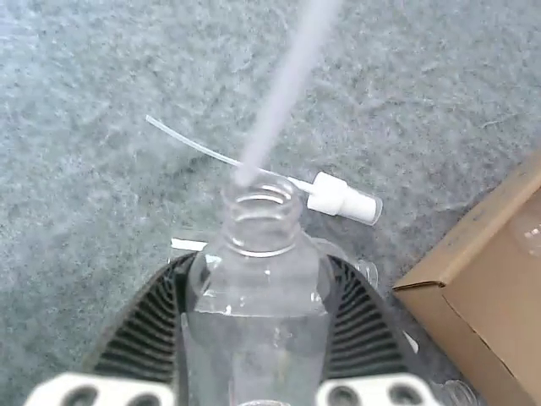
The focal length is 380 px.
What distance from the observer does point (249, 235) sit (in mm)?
120

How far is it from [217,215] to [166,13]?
0.154 meters

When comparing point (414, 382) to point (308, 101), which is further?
point (308, 101)

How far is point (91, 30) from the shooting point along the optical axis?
0.850ft

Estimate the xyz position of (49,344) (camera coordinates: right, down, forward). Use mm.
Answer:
(-118, 73, 197)

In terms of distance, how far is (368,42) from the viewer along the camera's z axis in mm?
291

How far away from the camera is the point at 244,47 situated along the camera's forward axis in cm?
27.2

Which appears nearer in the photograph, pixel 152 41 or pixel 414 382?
pixel 414 382

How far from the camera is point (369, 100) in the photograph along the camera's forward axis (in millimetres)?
275

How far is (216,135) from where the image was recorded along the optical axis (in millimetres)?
247

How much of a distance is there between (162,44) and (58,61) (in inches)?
2.64

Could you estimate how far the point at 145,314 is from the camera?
97mm

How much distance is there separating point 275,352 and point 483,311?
166 millimetres

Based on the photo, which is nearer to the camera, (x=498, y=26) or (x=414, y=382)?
(x=414, y=382)

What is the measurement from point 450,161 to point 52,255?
0.259m

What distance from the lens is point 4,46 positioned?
9.71 inches

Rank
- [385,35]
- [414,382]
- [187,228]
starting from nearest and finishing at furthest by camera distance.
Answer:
[414,382], [187,228], [385,35]

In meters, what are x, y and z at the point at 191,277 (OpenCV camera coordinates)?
(-0.027, 0.023, 0.118)

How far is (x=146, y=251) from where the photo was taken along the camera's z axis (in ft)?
0.716

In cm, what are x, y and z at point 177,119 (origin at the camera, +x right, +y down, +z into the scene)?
(-6.6, -5.4, 24.7)

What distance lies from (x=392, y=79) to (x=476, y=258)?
139mm

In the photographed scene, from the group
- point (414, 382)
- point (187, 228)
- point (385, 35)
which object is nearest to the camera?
point (414, 382)

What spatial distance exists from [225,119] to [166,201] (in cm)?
6.7
